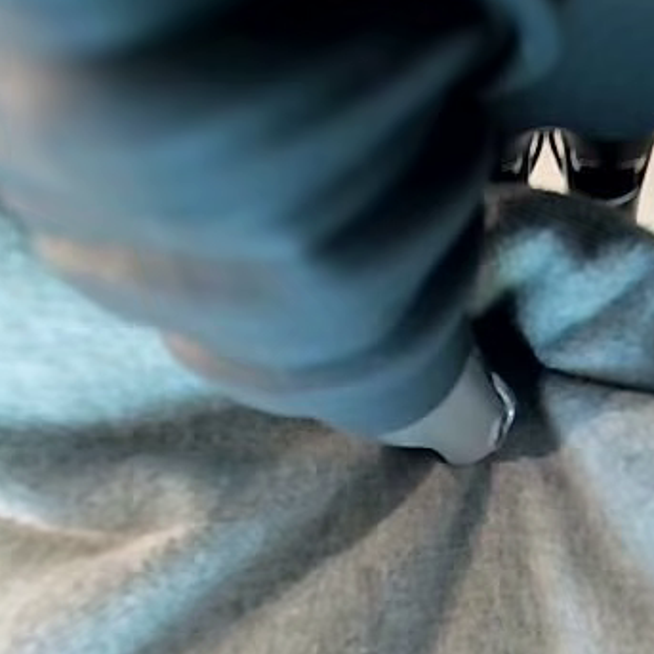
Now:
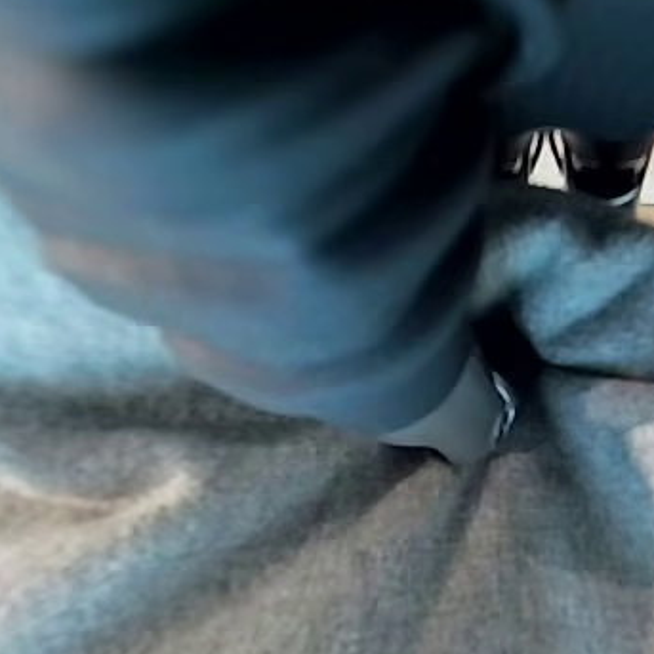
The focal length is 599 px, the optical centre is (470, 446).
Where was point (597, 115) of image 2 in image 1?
on the gripper
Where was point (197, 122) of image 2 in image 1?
on the gripper
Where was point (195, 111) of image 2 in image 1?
on the gripper
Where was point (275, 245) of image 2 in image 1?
on the gripper
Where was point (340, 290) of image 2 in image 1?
on the gripper
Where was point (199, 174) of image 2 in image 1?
on the gripper
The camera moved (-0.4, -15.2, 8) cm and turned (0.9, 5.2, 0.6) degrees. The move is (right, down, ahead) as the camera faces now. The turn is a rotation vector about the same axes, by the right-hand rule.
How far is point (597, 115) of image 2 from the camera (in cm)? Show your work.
Match in image 1: it moves with the camera, so can't triangulate
Depth by eye ≈ 7.7 cm
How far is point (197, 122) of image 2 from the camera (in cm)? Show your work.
Match in image 1: it moves with the camera, so can't triangulate
Depth by eye ≈ 4.5 cm
